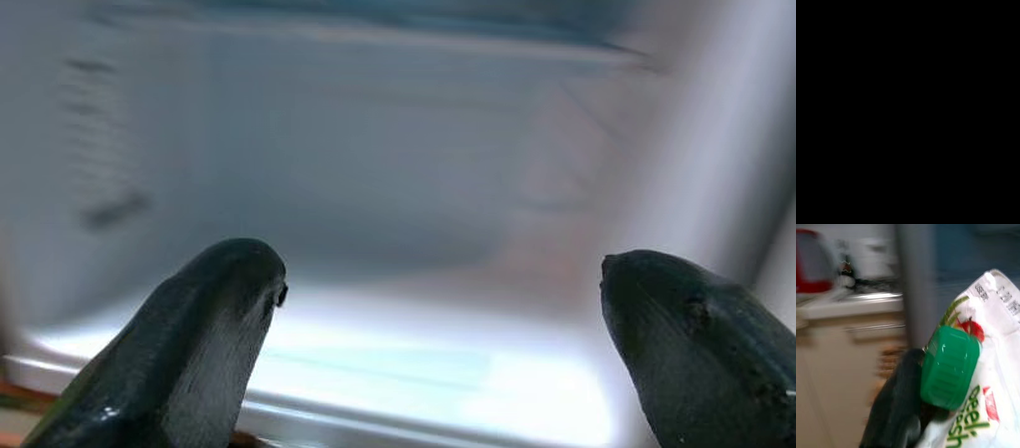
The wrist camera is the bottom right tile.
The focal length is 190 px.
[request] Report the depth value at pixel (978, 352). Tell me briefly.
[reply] Estimated at 6.1 cm.
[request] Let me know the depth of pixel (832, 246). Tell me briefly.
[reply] 101.7 cm or so.
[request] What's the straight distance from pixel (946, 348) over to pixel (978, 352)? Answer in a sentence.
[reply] My estimate is 1.1 cm.
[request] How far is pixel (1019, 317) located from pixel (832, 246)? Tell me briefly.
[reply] Around 114.0 cm.
